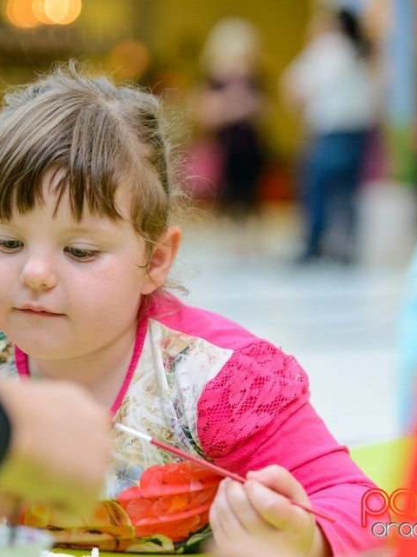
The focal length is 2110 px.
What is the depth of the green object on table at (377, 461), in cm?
372.0
